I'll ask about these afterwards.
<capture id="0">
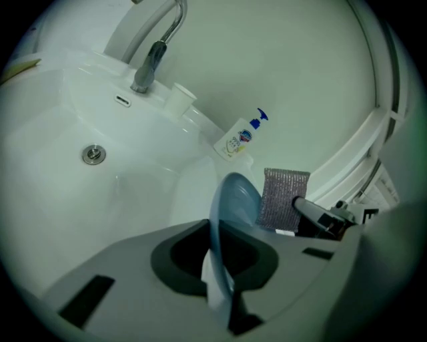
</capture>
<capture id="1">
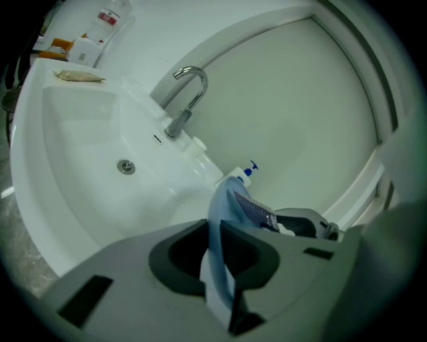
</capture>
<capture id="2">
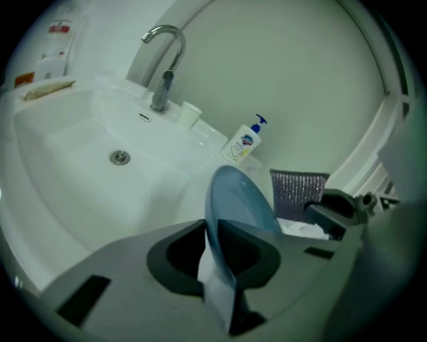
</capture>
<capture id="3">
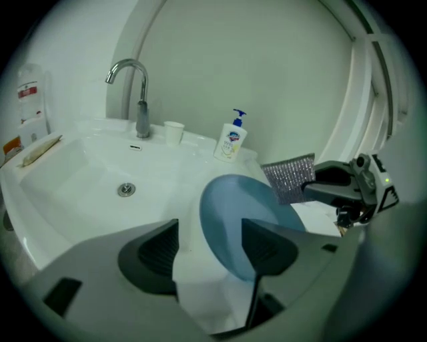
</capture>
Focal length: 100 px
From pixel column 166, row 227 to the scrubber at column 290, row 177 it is 18.5 centimetres.
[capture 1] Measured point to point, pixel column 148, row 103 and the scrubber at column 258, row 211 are 58.8 centimetres apart.
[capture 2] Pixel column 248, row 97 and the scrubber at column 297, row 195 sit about 50.1 centimetres from each other.
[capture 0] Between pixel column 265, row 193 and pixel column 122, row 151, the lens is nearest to pixel column 265, row 193.
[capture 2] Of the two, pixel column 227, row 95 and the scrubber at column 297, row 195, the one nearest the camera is the scrubber at column 297, row 195.
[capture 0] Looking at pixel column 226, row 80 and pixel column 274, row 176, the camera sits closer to pixel column 274, row 176.
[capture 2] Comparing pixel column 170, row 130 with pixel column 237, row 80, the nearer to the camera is pixel column 170, row 130.
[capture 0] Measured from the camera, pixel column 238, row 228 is 8.7 centimetres away.
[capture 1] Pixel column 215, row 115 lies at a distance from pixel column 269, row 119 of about 31.2 centimetres.
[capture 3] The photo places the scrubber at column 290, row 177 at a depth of 14.5 centimetres.
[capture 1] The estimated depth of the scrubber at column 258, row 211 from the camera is 15.3 centimetres.
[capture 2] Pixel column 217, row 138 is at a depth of 39.6 centimetres.
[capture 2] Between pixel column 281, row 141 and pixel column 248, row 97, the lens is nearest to pixel column 248, row 97.
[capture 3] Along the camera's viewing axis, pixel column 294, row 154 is 64.2 centimetres out.
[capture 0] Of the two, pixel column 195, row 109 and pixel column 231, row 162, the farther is pixel column 231, row 162.
